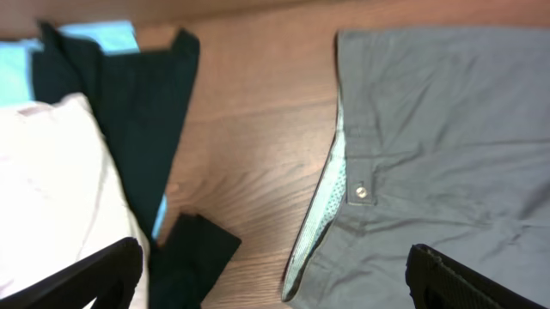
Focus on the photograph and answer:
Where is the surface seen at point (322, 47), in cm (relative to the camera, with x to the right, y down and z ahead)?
(7.4, -17.3, 44.6)

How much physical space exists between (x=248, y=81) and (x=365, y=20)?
0.22 m

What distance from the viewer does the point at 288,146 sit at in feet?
1.40

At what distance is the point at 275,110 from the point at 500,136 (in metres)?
0.36

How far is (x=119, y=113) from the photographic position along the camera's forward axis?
40.6cm

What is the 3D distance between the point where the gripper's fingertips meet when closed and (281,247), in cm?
33.0

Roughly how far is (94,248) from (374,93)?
0.45 m

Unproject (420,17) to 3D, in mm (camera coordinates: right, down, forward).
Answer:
(238, -227, 455)

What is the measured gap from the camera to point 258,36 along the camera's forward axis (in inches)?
17.51

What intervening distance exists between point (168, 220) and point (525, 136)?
0.57 meters

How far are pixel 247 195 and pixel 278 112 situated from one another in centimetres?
13.5

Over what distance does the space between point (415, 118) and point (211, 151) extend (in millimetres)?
320

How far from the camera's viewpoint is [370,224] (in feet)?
1.36

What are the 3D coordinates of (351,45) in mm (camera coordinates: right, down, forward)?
(120, -176, 447)

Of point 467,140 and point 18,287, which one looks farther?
point 467,140

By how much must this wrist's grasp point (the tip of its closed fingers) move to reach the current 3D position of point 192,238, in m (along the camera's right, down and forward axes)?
(-0.114, 0.081, 0.291)

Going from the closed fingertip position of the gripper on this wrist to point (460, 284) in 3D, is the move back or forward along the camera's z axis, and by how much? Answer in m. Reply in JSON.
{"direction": "back", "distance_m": 0.026}

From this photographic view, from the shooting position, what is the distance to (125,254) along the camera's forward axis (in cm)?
8.6

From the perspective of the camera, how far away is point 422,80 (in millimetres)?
443

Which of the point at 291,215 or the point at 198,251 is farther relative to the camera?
the point at 291,215

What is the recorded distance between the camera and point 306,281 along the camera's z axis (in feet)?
1.32

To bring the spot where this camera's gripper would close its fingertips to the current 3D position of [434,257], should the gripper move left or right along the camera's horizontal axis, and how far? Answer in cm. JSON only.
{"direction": "right", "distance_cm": 4.7}

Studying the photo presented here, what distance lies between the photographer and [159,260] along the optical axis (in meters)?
0.37

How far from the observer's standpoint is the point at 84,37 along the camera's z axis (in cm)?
41.1
